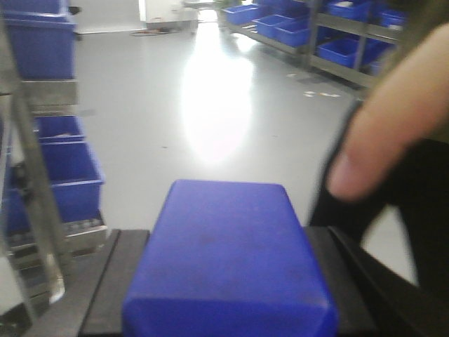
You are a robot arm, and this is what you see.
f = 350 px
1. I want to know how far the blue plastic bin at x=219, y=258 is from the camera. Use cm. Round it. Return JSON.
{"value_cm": 8}
